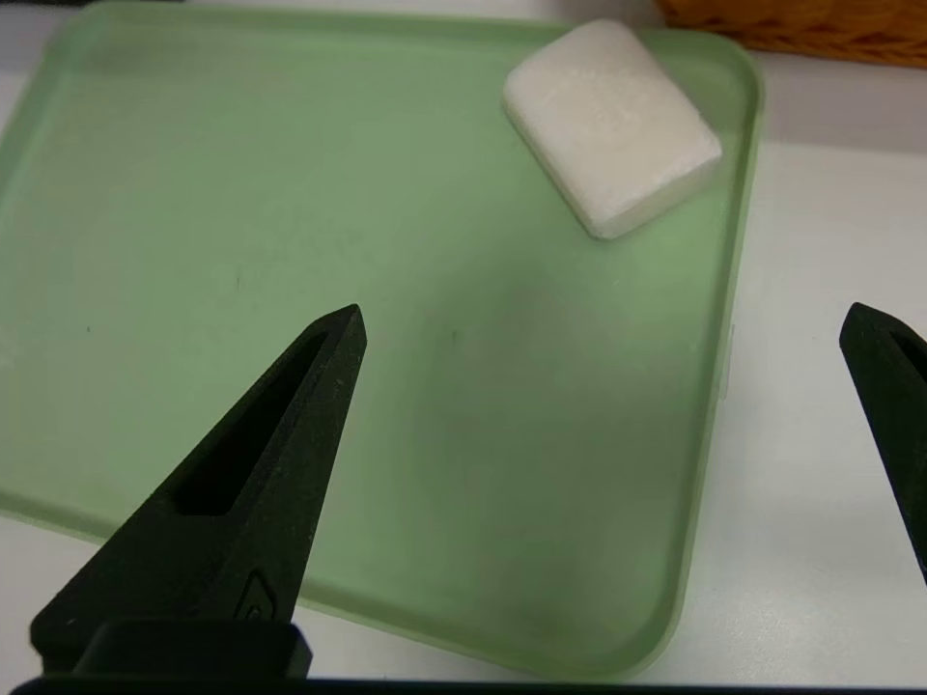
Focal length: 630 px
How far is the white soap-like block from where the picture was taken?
9.7 inches
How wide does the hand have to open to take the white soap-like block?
2.4 inches
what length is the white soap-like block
3.4 inches
